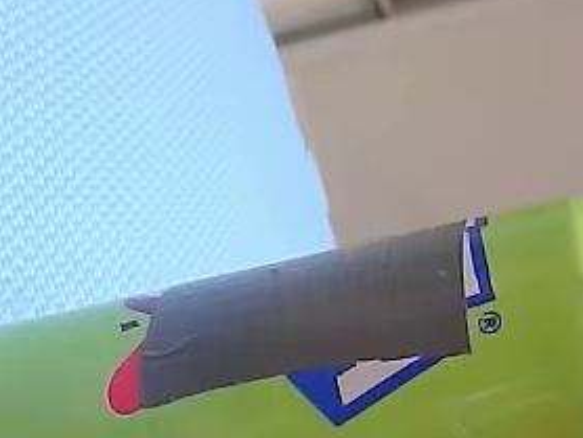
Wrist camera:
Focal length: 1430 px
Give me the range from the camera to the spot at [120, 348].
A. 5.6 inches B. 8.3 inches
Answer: B
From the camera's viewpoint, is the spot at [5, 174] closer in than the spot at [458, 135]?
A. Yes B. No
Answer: A
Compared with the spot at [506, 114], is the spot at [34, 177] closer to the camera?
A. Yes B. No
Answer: A
